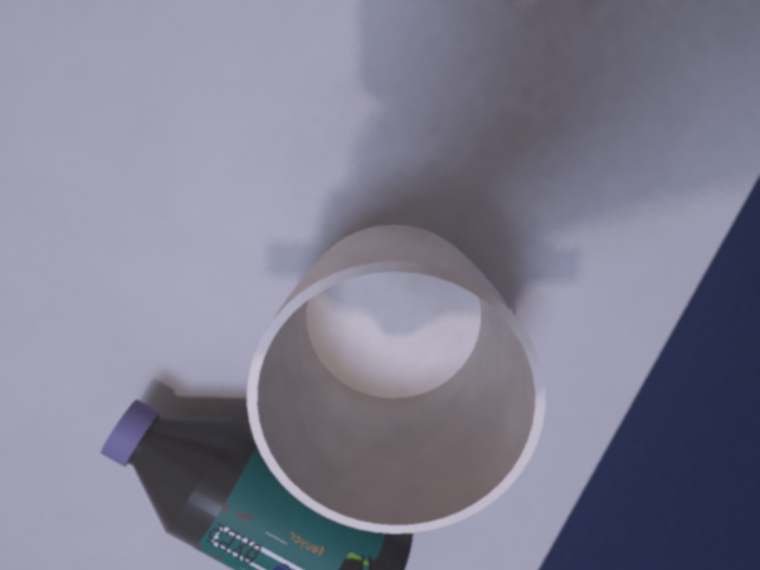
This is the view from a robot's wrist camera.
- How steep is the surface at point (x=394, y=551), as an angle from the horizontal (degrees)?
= 57
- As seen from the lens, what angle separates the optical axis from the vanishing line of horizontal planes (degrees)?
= 75
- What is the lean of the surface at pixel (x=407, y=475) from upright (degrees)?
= 2
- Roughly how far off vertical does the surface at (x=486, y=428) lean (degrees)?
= 2
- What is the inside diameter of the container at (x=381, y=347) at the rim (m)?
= 0.10
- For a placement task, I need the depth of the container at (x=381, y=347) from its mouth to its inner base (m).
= 0.10
